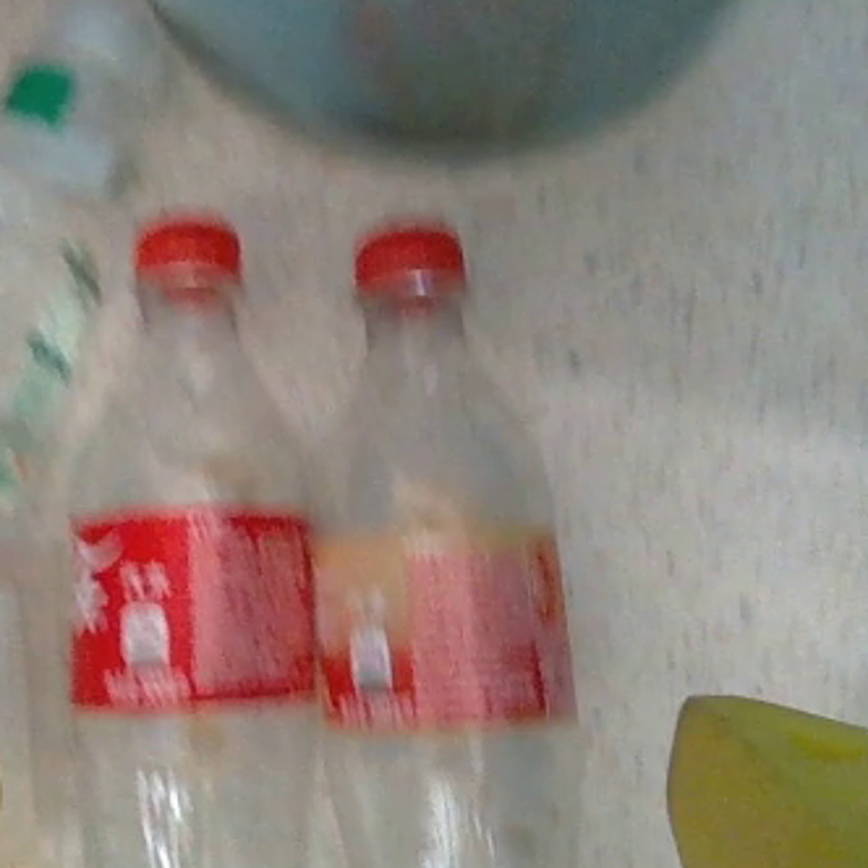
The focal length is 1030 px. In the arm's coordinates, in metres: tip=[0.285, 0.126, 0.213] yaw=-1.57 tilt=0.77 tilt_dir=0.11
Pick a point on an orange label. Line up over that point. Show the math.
Orange label: at (443, 626)
Where the gripper would land: (397, 713)
Offset right in the image ~ 0.010 m
Offset up in the image ~ 0.018 m
Image right, in the arm's axes = (cos(yaw), sin(yaw)) = (cos(-1.57), sin(-1.57)) = (0.001, -1.000)
Image up, in the arm's axes = (-sin(yaw), cos(yaw)) = (1.000, 0.001)
Move = offset right * image right + offset up * image up = 0.010 * (0.001, -1.000) + 0.018 * (1.000, 0.001) = (0.018, -0.010) m
Goal = tip + move = (0.285, 0.126) + (0.018, -0.010) = (0.303, 0.116) m
Length of the move = sqrt(0.018**2 + (-0.010)**2) = 0.021 m
Lined up before moving (within 0.02 m)? 0.021 >= 0.02, so no
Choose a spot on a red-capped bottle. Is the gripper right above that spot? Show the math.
Red-capped bottle: at (192, 626)
Where the gripper would land: (397, 713)
Offset right in the image ~ -0.046 m
Offset up in the image ~ 0.019 m
Image right, in the arm's axes = (cos(yaw), sin(yaw)) = (cos(-1.57), sin(-1.57)) = (0.001, -1.000)
Image up, in the arm's axes = (-sin(yaw), cos(yaw)) = (1.000, 0.001)
Move = offset right * image right + offset up * image up = -0.046 * (0.001, -1.000) + 0.019 * (1.000, 0.001) = (0.019, 0.046) m
Goal = tip + move = (0.285, 0.126) + (0.019, 0.046) = (0.304, 0.172) m
Length of the move = sqrt(0.019**2 + 0.046**2) = 0.050 m
Lined up (within 0.02 m)? 0.050 >= 0.02, so no
